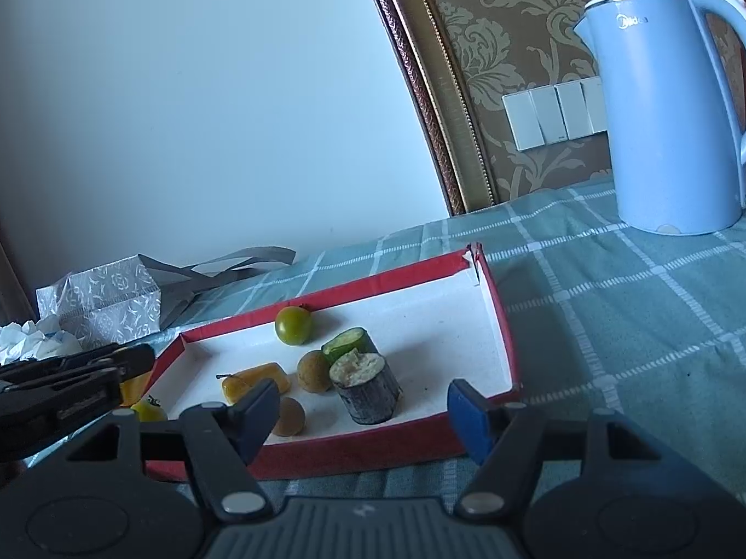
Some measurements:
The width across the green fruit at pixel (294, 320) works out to 3 cm.
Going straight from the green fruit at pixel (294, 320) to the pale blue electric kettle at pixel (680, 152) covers 38 cm.
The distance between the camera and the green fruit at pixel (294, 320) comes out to 35 cm.
